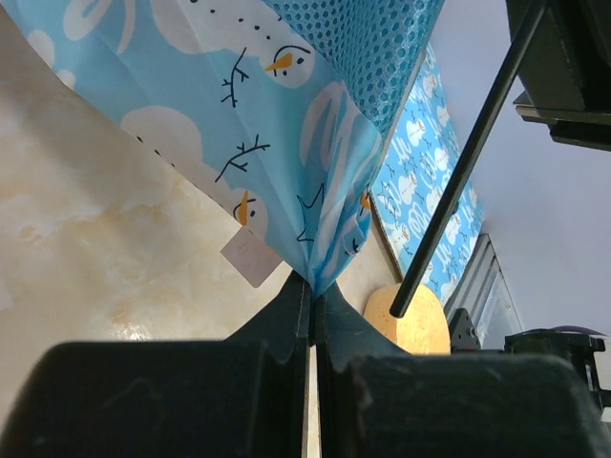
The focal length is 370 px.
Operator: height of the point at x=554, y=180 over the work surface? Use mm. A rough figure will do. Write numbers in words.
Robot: One hundred twenty-one millimetres
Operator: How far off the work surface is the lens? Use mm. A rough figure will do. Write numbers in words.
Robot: Two hundred nine millimetres
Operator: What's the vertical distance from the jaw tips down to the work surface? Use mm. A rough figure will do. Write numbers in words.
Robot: One hundred eight millimetres
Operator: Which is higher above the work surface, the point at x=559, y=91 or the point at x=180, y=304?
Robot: The point at x=559, y=91
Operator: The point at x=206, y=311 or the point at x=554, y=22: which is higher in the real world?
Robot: The point at x=554, y=22
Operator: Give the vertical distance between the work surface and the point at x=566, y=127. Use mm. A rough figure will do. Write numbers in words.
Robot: One hundred ninety-seven millimetres
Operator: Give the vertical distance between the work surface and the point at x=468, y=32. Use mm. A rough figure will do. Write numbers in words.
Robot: Seventy-two millimetres
